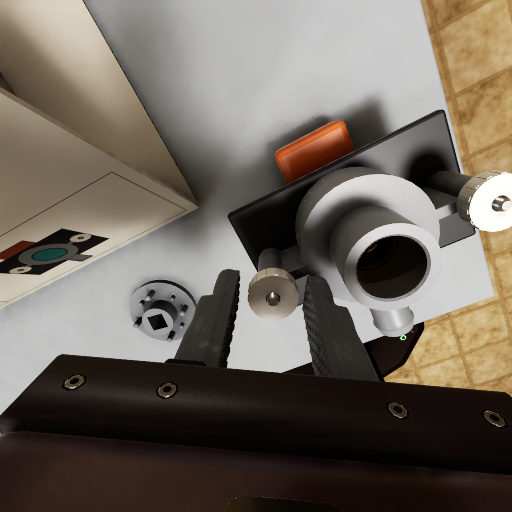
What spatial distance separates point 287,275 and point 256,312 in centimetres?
2.5

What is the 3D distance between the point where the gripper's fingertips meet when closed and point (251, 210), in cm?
5.4

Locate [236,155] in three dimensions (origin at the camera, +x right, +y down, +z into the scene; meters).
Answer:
(-0.016, -0.081, 0.244)

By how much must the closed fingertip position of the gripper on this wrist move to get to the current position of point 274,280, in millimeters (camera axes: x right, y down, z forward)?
(1, -6, -12)

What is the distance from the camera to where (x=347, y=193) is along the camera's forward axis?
14.7cm

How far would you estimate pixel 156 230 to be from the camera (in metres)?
0.270

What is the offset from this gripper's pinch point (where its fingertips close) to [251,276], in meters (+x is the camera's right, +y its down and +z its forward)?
(-0.013, 0.001, 0.121)

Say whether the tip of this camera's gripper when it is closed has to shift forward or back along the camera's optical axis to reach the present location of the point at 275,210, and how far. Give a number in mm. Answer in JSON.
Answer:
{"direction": "forward", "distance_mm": 26}

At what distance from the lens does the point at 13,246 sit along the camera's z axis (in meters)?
0.201

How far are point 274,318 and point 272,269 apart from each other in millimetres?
26

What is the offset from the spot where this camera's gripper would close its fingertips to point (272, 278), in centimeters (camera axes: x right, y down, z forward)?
(0.0, -0.7, -1.3)

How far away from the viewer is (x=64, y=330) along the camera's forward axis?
31.5 centimetres

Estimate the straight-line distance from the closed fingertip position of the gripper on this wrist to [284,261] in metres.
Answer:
0.024

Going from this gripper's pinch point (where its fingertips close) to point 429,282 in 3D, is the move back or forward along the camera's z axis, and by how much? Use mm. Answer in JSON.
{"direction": "back", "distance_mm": 34}

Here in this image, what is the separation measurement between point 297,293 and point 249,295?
24mm

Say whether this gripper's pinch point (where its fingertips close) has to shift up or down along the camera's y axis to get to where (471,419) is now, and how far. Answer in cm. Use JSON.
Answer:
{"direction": "down", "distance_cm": 1.7}

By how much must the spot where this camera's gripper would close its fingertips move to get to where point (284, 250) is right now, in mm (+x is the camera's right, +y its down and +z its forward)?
(10, -21, 33)

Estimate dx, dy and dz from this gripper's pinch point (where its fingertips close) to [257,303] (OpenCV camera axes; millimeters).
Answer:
(-8, 7, -7)

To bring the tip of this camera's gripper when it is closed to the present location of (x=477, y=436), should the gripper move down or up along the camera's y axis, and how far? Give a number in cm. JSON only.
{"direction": "down", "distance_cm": 1.9}

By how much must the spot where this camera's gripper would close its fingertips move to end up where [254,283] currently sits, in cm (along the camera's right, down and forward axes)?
(-0.9, -0.4, -1.1)
